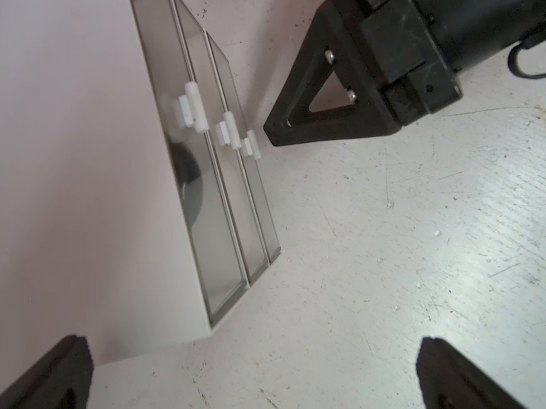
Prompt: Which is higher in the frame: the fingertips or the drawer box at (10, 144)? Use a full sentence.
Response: In the frame, the drawer box at (10, 144) appears higher than the fingertips.

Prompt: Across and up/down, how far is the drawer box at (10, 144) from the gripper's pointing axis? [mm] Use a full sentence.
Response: In the end effector's frame, pointing the fingers straight at the drawer box at (10, 144) calls for a shift of 104mm left and 41mm up.

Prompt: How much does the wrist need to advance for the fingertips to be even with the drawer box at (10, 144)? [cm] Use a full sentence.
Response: The axial distance from the jaws to the drawer box at (10, 144) is 5.7cm.

